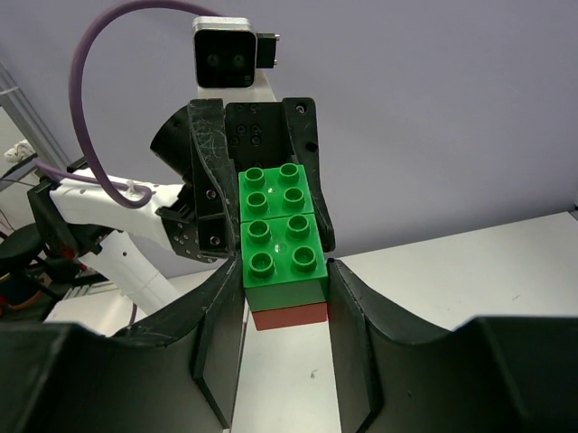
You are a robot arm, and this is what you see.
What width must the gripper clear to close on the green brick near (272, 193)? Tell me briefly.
The green brick near (272, 193) is approximately 3.1 centimetres in width.
